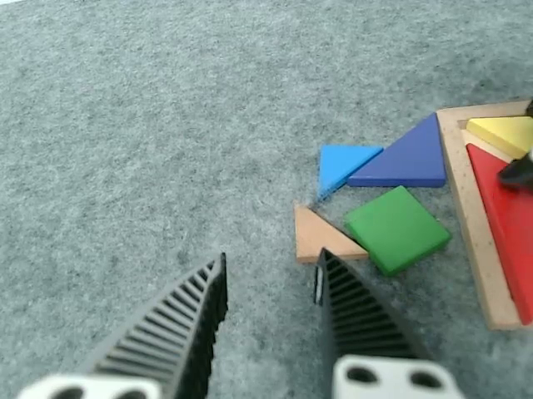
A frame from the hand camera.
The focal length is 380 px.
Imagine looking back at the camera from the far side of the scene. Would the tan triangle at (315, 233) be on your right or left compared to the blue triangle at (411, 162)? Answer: Right.
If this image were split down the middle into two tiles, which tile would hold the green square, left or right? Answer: Right.
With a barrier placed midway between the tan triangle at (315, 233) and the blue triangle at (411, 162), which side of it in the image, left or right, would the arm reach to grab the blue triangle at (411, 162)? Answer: Right.
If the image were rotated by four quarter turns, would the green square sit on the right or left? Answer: Right.
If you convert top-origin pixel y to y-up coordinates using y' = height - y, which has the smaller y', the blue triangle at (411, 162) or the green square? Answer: The green square.
